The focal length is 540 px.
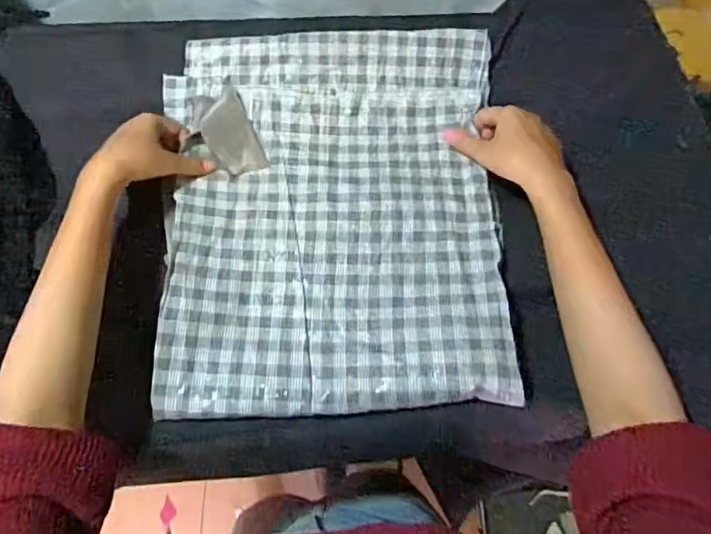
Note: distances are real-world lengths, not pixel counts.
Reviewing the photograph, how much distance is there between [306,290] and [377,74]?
0.802 feet

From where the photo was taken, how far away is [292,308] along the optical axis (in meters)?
0.491

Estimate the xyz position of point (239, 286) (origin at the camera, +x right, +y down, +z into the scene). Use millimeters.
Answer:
(-107, 17, 493)

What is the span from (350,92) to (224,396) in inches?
12.82

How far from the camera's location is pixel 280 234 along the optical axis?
511 mm

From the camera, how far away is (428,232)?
0.512 m

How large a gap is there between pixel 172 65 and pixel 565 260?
47.0cm

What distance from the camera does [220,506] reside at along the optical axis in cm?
125.0

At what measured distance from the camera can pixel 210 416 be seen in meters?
0.455

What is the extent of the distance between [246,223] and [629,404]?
34.8cm

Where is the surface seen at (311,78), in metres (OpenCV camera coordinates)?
(-0.048, -0.201, 0.553)

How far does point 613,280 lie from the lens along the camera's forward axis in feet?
1.422

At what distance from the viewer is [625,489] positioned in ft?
1.202

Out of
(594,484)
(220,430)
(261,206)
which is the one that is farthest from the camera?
(261,206)

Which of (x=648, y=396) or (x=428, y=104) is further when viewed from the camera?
(x=428, y=104)

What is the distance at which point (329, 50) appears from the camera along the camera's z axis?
0.547 m

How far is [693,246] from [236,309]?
16.88 inches

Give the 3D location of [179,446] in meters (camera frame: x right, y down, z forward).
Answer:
(-0.148, 0.148, 0.458)

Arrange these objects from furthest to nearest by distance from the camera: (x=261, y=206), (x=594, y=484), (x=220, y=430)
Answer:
1. (x=261, y=206)
2. (x=220, y=430)
3. (x=594, y=484)

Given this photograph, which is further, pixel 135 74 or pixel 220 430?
pixel 135 74

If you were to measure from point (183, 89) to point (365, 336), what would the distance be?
0.321 m

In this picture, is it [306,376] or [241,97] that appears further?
[241,97]

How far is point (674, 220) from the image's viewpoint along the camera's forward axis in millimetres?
537
